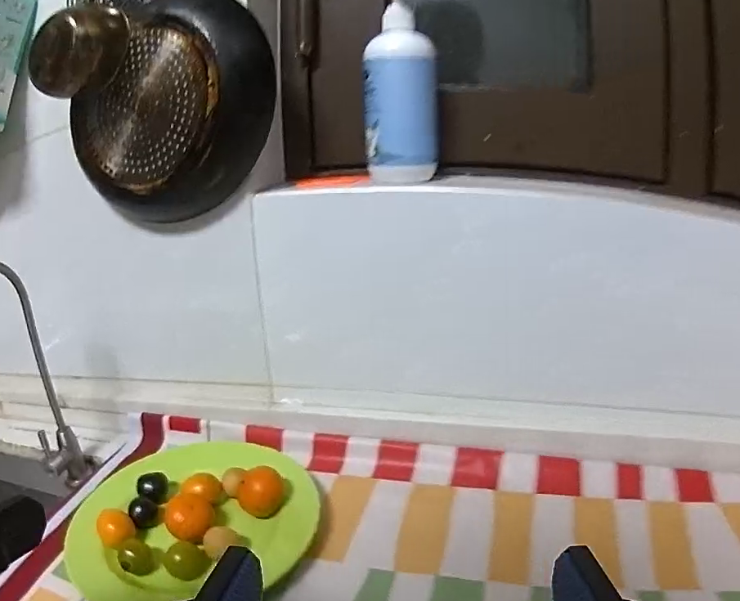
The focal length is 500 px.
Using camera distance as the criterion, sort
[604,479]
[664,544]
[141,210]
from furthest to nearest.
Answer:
[141,210]
[604,479]
[664,544]

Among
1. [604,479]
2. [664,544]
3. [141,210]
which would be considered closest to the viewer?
[664,544]

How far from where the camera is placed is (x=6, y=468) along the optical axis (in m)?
0.49

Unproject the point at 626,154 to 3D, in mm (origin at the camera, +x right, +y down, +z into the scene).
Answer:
(230, -147, 413)

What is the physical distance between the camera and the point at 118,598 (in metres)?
0.27

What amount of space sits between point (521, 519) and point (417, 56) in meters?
0.38

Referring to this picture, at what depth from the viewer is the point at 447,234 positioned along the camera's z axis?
406 millimetres

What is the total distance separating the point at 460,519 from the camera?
366 millimetres

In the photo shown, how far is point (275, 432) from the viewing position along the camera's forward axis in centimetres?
47.2

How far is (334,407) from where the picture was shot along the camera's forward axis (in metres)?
0.47

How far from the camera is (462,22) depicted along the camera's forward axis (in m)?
0.42

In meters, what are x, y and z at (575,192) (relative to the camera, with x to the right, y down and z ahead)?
(0.166, -0.096, 0.391)

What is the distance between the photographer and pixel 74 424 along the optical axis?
0.55 m

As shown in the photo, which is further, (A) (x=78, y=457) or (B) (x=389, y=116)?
(A) (x=78, y=457)

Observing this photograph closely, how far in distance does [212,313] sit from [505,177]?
30.3 centimetres

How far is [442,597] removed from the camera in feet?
0.95

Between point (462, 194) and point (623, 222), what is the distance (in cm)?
13.2

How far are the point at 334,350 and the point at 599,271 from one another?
0.798 ft

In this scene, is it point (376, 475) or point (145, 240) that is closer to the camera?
point (376, 475)

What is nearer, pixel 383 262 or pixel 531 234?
pixel 531 234

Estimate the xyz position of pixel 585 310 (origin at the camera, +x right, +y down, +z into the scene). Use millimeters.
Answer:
(178, 3, 396)

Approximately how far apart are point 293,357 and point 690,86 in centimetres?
46.3

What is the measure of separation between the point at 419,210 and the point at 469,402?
6.97 inches
